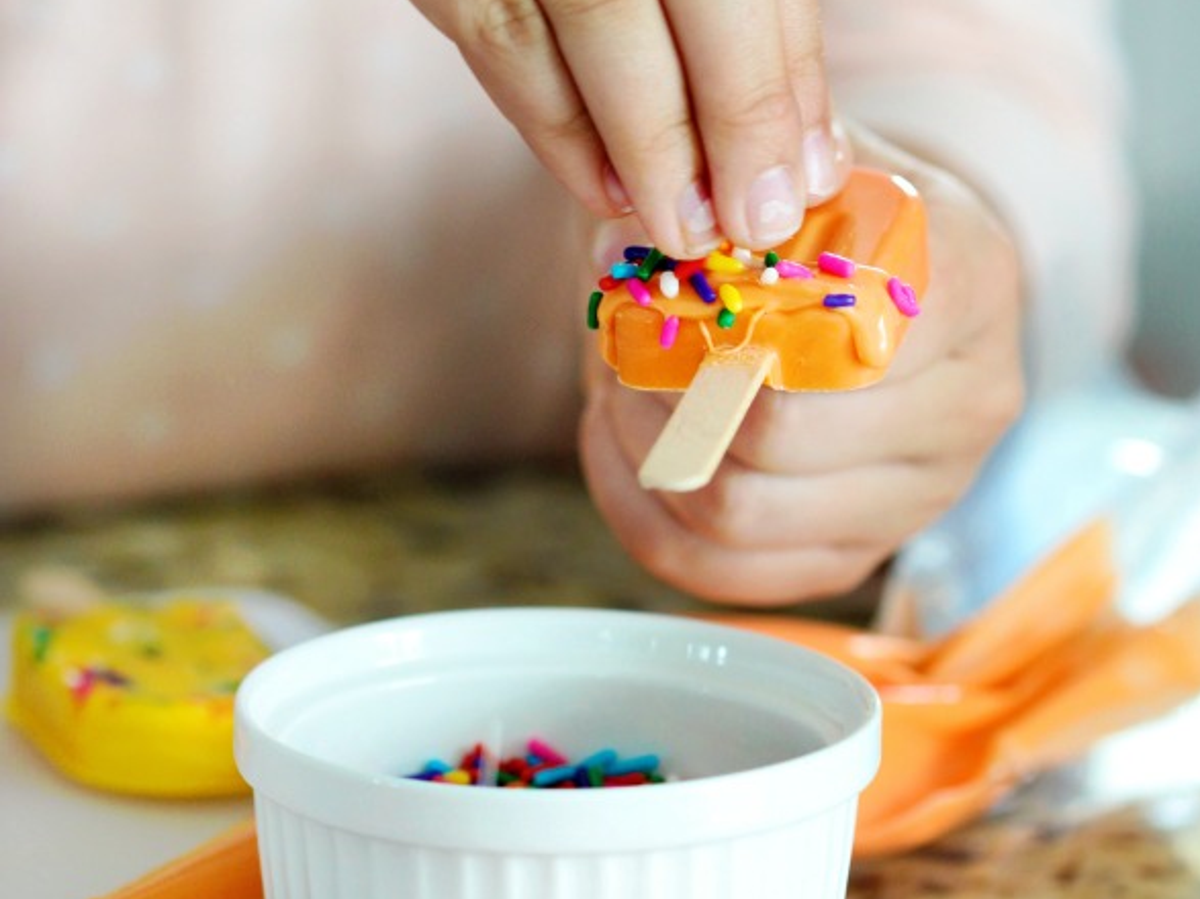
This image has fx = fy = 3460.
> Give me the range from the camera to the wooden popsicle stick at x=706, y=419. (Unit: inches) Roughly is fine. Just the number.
20
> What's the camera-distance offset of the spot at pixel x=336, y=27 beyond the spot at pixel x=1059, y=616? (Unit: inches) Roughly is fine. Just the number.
8
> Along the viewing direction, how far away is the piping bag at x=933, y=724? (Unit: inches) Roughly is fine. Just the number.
23
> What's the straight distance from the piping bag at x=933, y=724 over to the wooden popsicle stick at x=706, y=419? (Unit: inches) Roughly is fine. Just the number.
4
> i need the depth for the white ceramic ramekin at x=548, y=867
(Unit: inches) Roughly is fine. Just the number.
19
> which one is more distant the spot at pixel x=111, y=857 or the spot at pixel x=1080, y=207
spot at pixel x=1080, y=207
